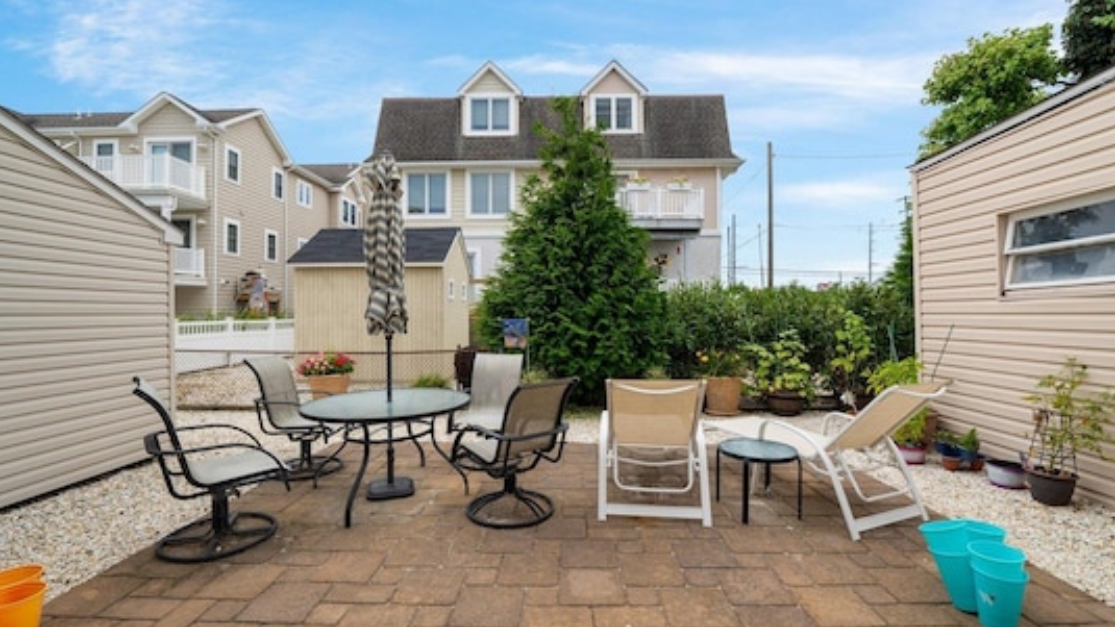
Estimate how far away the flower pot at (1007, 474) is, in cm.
470.3
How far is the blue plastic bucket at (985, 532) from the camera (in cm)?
288.1
